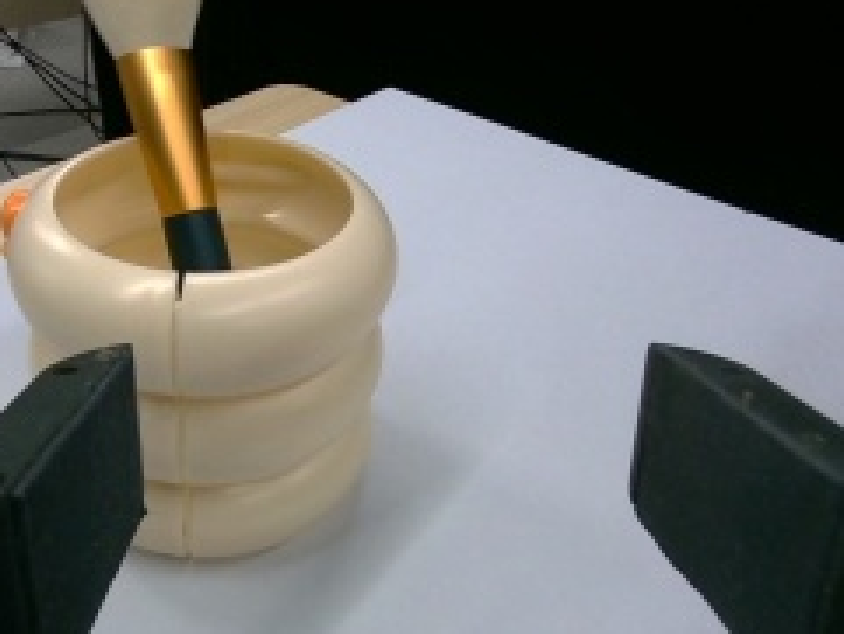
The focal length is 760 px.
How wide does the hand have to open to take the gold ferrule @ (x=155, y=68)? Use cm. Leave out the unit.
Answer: 1.8
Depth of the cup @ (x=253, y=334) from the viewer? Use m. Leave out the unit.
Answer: 0.175
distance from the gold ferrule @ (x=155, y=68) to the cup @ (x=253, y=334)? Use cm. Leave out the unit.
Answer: 8.8
